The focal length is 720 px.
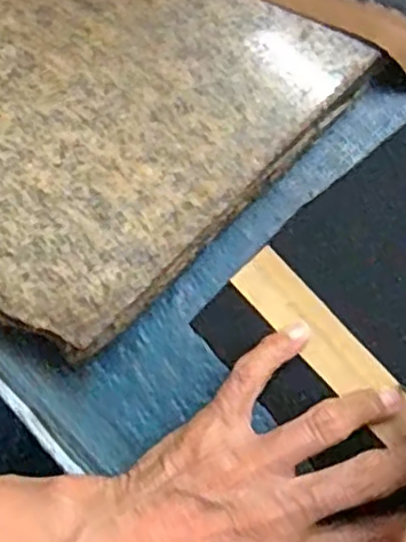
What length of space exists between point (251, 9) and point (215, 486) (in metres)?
0.221

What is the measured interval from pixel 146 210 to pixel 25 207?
0.056 m

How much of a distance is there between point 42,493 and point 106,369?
63 mm

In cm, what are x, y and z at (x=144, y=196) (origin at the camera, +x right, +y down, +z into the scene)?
(-2.7, -3.5, 32.8)

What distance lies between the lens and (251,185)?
332mm

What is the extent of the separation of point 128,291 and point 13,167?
3.16 inches

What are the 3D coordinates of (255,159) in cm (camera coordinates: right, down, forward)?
(2.4, -5.2, 33.1)

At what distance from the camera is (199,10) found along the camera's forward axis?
1.134 ft

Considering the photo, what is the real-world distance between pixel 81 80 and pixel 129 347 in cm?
12.9

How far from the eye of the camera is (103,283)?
1.053 ft

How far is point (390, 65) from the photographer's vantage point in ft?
1.146

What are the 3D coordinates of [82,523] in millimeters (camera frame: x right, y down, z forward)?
(-47, 98, 292)

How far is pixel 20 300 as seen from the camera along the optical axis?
0.321 meters

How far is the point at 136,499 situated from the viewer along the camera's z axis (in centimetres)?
30.0

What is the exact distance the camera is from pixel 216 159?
0.331 metres

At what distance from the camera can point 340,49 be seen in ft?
1.118

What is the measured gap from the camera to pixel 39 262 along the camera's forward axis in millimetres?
324

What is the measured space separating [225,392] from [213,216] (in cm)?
7.8
